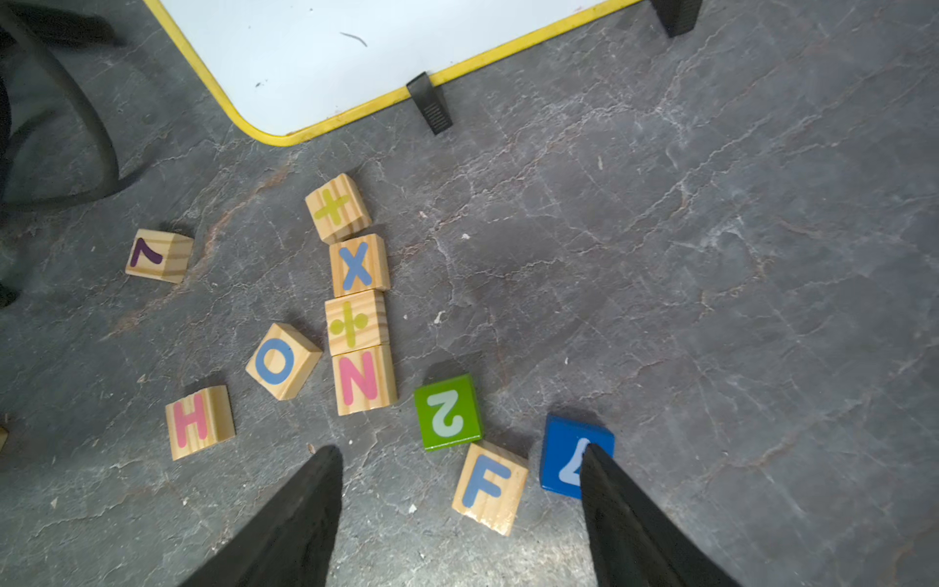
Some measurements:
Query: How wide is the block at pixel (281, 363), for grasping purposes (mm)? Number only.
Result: 33
